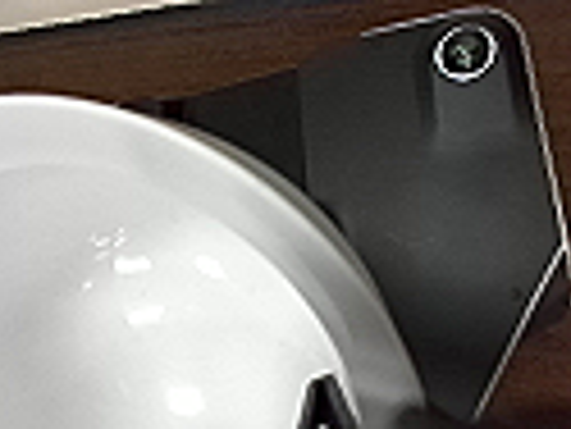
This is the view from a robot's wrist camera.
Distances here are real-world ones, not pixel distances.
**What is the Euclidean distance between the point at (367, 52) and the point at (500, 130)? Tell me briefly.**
Best guess: 15.7 centimetres.

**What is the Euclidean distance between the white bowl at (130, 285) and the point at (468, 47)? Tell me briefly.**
Best guess: 37.5 centimetres.

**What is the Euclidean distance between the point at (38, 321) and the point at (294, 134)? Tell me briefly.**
Best guess: 37.3 centimetres.

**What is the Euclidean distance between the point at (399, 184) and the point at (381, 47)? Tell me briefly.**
Best guess: 14.8 centimetres.

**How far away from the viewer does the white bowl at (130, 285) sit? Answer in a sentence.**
I'd estimate 15.6 centimetres.

